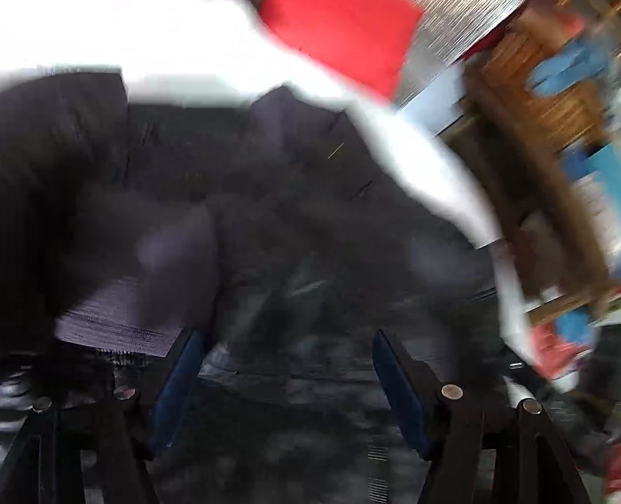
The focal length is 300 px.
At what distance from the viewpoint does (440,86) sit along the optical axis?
865mm

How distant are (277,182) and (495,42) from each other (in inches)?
38.29

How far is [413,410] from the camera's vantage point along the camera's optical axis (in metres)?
0.077

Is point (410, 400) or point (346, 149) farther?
point (346, 149)

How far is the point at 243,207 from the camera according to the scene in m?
0.225

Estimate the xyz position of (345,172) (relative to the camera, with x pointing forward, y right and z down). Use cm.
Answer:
(31.9, 3.9, -8.6)

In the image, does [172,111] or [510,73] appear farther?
[510,73]

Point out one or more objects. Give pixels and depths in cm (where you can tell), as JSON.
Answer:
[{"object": "grey ribbed cuff", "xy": [131, 315]}, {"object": "big black quilted zip-up jacket", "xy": [287, 222], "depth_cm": 23.9}]

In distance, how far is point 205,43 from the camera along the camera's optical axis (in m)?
0.292

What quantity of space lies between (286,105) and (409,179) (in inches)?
8.90

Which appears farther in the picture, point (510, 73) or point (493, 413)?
point (510, 73)

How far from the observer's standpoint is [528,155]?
0.641 metres

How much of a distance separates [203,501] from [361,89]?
717 mm

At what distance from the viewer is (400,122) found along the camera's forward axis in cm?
57.6

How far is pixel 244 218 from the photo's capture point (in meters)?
0.220

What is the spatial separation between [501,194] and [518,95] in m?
0.419

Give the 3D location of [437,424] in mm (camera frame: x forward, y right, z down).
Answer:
(68, 36, 47)

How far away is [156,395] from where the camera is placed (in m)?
0.071
